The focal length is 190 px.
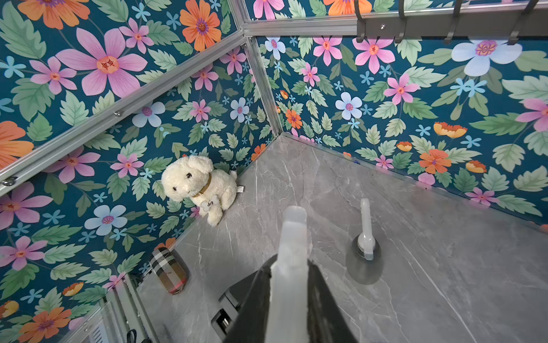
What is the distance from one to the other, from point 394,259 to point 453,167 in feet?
0.88

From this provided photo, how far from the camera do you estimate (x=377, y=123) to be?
555mm

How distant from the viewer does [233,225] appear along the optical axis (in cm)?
63.5

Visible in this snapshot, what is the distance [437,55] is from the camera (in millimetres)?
373

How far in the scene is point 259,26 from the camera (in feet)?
1.88

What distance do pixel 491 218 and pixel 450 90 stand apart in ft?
1.06

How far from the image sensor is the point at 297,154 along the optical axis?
2.522ft

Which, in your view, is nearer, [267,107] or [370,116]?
[370,116]

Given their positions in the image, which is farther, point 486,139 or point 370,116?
point 370,116

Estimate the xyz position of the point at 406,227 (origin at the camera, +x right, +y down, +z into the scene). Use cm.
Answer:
(32.5, 14.6, 50.6)

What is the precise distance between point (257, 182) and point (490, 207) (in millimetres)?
668

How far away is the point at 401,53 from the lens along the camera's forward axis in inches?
16.11

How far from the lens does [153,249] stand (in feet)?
2.14

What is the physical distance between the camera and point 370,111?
54.7 centimetres

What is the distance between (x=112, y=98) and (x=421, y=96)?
718 millimetres

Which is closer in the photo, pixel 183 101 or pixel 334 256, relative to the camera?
pixel 334 256

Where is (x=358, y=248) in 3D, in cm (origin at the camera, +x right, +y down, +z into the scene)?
(14.4, 14.5, 36.7)
